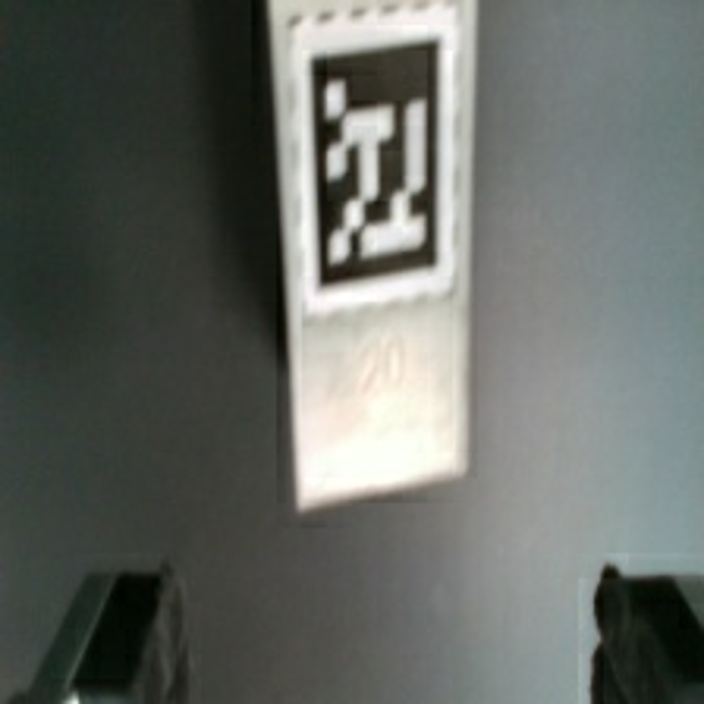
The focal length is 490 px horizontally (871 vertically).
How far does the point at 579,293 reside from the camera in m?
0.121

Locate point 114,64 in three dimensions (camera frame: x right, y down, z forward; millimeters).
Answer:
(-47, -31, 97)

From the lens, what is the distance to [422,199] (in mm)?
79

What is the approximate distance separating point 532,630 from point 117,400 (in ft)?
0.365

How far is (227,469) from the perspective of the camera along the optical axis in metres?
0.117

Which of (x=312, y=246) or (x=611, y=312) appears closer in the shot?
(x=312, y=246)

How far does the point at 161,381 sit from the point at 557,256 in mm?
93

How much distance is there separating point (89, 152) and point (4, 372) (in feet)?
0.109

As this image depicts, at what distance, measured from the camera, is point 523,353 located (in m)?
0.121

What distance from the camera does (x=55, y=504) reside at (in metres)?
0.112

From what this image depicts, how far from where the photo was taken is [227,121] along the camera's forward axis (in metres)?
0.102

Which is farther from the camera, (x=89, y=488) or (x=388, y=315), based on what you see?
(x=89, y=488)

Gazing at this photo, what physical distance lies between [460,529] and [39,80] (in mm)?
109

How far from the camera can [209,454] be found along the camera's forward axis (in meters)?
0.115

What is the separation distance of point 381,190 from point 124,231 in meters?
0.058

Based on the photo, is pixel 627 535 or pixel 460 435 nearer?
pixel 460 435

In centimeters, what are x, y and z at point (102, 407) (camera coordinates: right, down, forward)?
(-5.6, 0.7, 10.9)

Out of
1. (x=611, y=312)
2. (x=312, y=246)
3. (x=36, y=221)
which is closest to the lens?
(x=312, y=246)

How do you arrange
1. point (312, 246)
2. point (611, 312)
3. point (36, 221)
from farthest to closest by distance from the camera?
1. point (611, 312)
2. point (36, 221)
3. point (312, 246)

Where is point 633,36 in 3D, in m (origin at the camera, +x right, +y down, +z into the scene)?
(0.061, -0.039, 0.110)

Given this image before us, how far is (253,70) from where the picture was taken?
10.1 cm

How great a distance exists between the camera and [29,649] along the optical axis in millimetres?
118

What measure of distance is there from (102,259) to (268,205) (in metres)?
0.035
